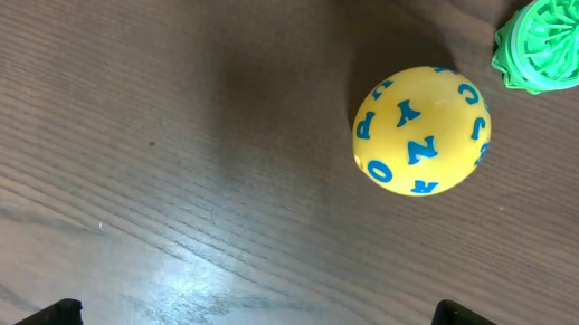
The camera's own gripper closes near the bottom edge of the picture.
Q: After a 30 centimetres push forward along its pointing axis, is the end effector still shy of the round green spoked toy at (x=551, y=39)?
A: No
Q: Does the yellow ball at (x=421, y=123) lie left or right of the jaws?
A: right
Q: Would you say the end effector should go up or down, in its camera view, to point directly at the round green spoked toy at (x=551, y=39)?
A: up
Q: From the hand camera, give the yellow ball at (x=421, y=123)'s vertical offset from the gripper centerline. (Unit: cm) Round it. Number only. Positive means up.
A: +3
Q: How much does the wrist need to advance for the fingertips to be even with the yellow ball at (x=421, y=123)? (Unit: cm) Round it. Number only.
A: 9
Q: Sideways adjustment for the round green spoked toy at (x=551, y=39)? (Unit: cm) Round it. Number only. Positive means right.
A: +16
